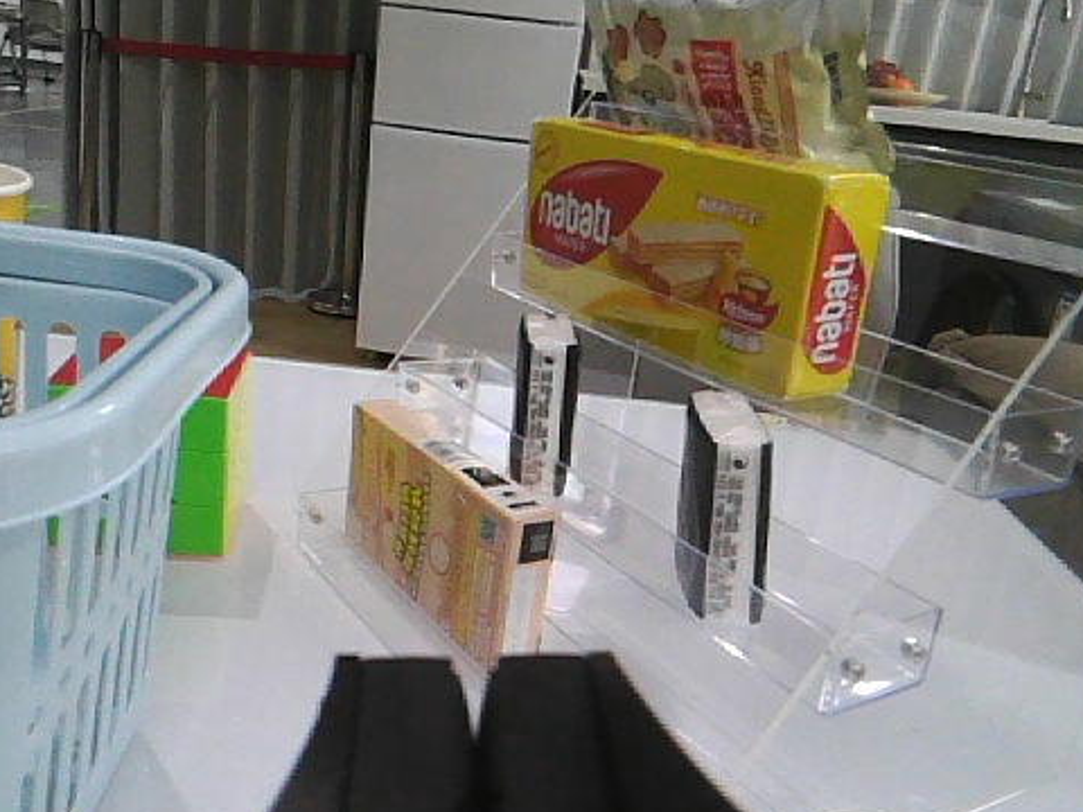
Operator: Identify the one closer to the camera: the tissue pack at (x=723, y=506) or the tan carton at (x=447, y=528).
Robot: I'd say the tissue pack.
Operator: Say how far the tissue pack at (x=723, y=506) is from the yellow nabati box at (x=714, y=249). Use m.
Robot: That's roughly 0.125 m.
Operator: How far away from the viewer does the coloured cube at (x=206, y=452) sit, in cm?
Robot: Around 55.8 cm.
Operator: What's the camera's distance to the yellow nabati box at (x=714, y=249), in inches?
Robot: About 18.4 in from the camera.
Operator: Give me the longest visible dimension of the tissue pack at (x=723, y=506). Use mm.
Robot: My estimate is 84 mm.
